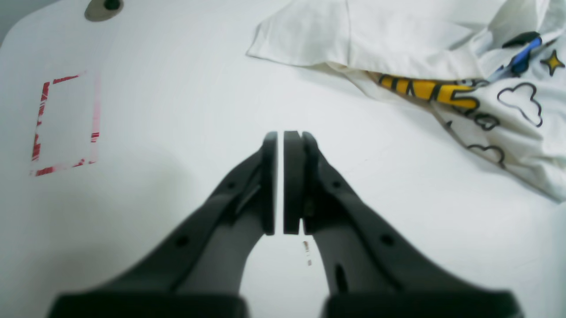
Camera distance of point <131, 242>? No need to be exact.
0.25 m
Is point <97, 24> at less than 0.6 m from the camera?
yes
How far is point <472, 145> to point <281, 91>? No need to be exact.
0.24 m
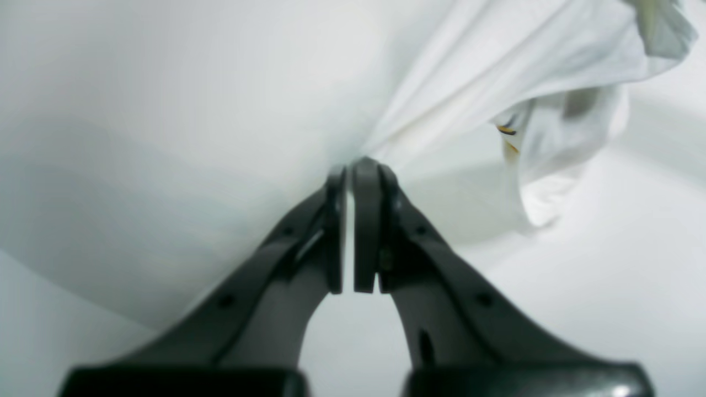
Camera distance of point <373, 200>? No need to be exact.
0.10 m
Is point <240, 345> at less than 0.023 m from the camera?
no
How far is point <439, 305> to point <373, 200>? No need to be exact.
0.04 m
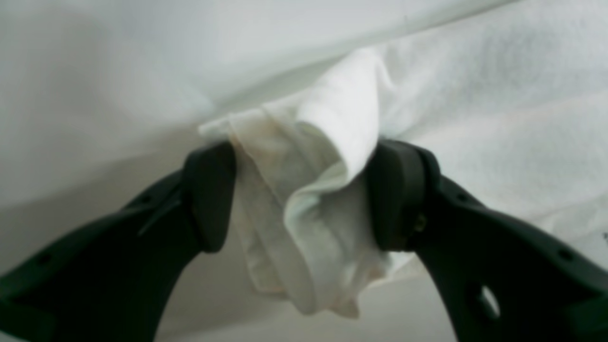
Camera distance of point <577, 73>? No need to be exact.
0.11 m
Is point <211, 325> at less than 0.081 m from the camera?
no
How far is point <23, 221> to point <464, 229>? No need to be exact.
0.21 m
